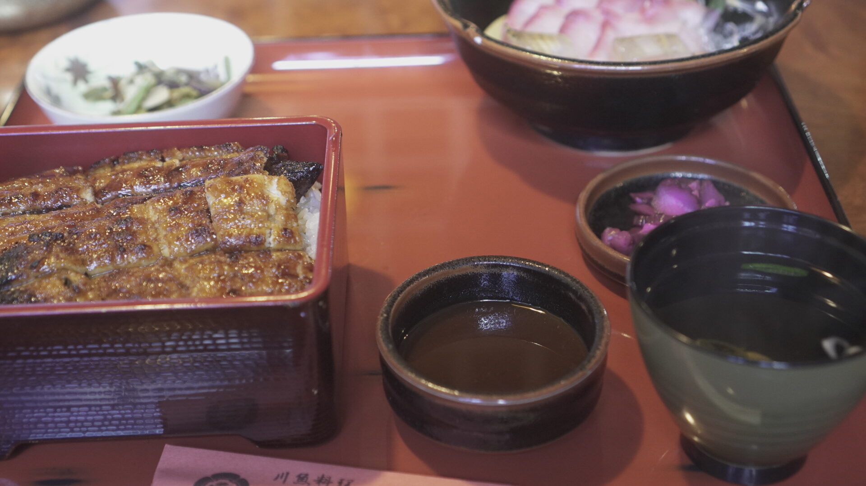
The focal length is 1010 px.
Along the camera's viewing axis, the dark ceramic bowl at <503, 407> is 338 mm out.
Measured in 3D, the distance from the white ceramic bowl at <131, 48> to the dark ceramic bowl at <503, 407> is 335 mm.
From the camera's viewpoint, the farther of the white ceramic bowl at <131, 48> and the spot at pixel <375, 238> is the white ceramic bowl at <131, 48>.
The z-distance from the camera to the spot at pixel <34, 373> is 347 mm.
